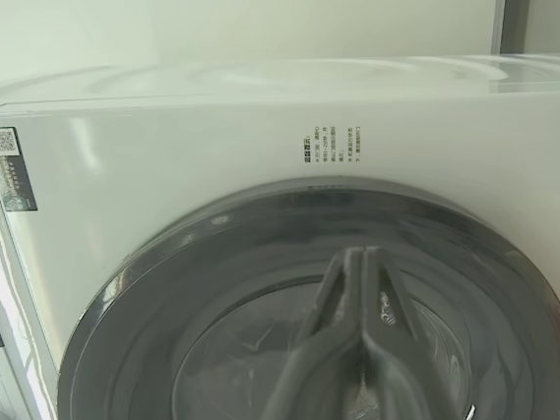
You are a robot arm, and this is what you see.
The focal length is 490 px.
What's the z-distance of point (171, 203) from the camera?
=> ~0.432 m
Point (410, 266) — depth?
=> ~0.410 m
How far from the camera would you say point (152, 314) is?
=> ~0.432 m
